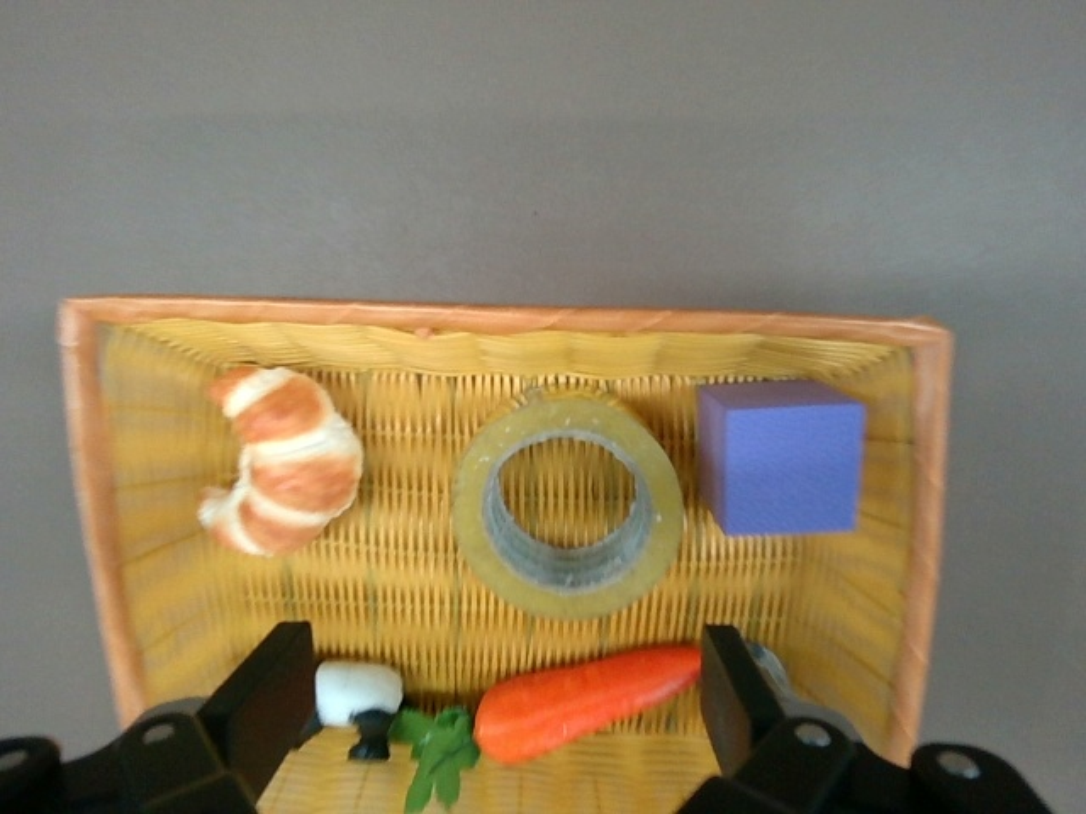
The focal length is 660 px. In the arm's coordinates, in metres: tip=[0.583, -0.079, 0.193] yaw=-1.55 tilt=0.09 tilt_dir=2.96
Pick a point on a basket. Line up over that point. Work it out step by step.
Basket: at (386, 589)
Spot straight below the gripper: (536, 464)
Gap right in the picture ≈ -0.089 m
Gap up in the picture ≈ -0.073 m
Picture right, in the arm's axes = (cos(yaw), sin(yaw)) = (cos(-1.55), sin(-1.55)) = (0.021, -1.000)
Picture up, in the arm's axes = (-sin(yaw), cos(yaw)) = (1.000, 0.021)
Move = gap right × picture right + gap up × picture up = -0.089 × (0.021, -1.000) + (-0.073) × (1.000, 0.021) = (-0.075, 0.087) m
New position = tip + move = (0.583, -0.079) + (-0.075, 0.087) = (0.508, 0.008) m
Length of the move = √((-0.075)² + 0.087²) = 0.115 m
Lined up before moving (within 0.02 m)? 0.115 ≥ 0.02, so no
